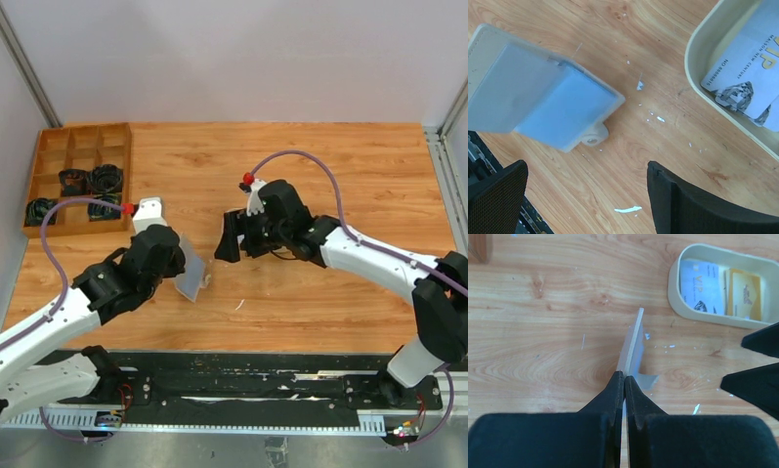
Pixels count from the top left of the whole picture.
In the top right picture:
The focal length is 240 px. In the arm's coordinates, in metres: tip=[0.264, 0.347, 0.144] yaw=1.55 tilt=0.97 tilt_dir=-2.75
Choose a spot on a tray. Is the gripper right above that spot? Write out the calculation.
Tray: at (698, 51)
Spot straight below the gripper: (650, 152)
Offset right in the image ≈ 0.051 m
Offset up in the image ≈ 0.089 m
Image right, in the arm's axes = (cos(yaw), sin(yaw)) = (cos(1.55), sin(1.55)) = (0.021, 1.000)
Image up, in the arm's axes = (-sin(yaw), cos(yaw)) = (-1.000, 0.021)
Move = offset right × image right + offset up × image up = 0.051 × (0.021, 1.000) + 0.089 × (-1.000, 0.021) = (-0.088, 0.053) m
Target = tip + move = (0.264, 0.347) + (-0.088, 0.053) = (0.176, 0.400) m
Length of the move = √((-0.088)² + 0.053²) = 0.103 m
Lined up (within 0.02 m)? 0.103 ≥ 0.02, so no
